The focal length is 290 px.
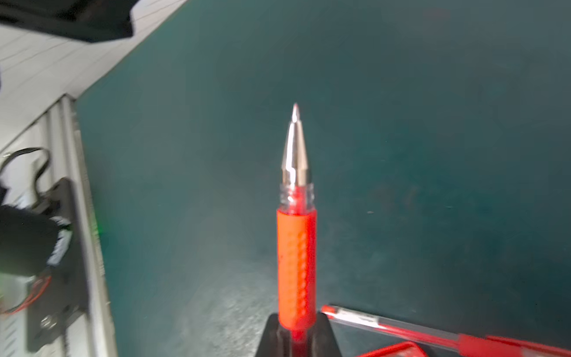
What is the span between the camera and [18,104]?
514mm

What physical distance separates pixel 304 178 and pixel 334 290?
158 millimetres

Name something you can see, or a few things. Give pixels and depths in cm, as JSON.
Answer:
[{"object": "pen", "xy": [296, 227], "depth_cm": 7.9}]

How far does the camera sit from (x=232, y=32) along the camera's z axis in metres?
0.416

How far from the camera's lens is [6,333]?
0.329 m

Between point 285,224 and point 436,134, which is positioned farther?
point 436,134

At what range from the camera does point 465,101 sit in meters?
0.235

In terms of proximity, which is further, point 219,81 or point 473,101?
point 219,81

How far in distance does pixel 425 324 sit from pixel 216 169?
22.5 cm

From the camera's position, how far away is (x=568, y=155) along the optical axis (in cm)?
19.2

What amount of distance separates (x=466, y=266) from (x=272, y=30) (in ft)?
1.082

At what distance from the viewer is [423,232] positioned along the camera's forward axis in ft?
0.680

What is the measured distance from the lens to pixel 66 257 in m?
0.331

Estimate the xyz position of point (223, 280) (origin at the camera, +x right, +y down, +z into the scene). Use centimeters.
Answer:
(-5.2, 8.0, 25.4)

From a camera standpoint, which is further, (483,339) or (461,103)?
(461,103)

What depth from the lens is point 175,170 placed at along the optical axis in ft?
1.111

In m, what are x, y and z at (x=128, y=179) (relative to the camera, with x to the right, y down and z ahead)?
(-0.191, 0.000, 0.365)

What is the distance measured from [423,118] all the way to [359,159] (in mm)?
62
